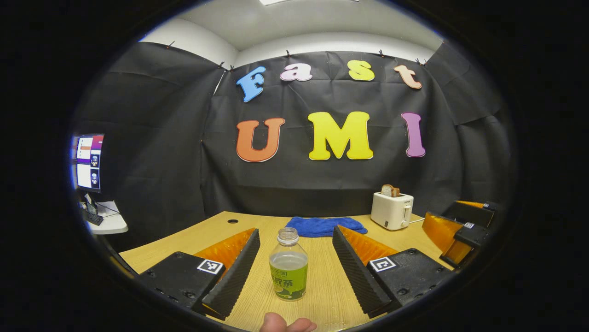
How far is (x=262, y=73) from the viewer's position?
2.468 ft

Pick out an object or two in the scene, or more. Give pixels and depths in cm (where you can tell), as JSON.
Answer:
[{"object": "white toaster", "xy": [392, 210], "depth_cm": 41.2}, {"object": "blue towel", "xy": [326, 227], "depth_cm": 51.0}, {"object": "monitor", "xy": [86, 162]}]

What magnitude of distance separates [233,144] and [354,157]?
63.2 centimetres

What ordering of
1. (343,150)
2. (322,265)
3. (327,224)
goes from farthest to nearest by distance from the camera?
(343,150), (327,224), (322,265)

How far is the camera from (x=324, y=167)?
662 mm

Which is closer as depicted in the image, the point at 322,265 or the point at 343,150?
the point at 322,265

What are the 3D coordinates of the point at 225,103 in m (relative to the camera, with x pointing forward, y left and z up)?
(0.773, 0.436, 0.474)

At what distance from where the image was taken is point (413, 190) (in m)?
0.609

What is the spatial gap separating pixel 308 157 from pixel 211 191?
0.596 m

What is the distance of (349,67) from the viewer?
2.182 feet

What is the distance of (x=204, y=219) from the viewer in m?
0.754

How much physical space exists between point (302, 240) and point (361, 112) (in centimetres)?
71.0

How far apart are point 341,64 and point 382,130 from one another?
21.74 inches

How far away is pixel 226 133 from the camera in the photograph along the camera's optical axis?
0.757 metres

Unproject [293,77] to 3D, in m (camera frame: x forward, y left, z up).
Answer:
(0.720, 0.006, 0.621)

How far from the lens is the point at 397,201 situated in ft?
1.319

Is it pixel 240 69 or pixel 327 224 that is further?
pixel 240 69

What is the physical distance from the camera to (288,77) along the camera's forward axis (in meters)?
0.723
